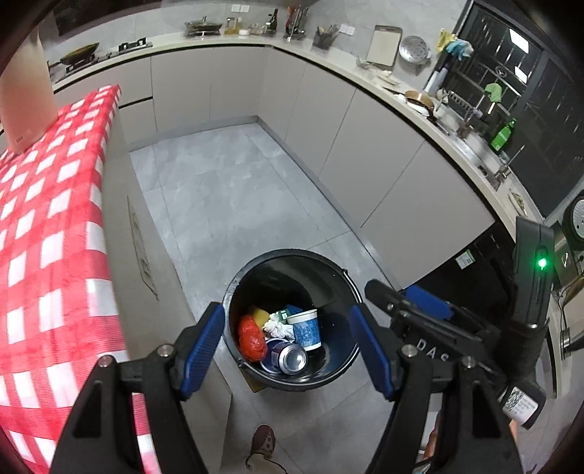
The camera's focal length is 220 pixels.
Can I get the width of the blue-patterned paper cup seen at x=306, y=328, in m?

0.058 m.

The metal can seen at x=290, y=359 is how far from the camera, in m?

0.395 m.

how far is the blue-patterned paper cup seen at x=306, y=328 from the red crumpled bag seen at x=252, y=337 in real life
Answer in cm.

12.3 cm.

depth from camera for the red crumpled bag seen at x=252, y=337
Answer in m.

0.412 m.

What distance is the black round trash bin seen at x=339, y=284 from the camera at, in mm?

412 mm.

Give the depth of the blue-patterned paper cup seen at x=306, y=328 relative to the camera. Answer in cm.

46.2 cm.

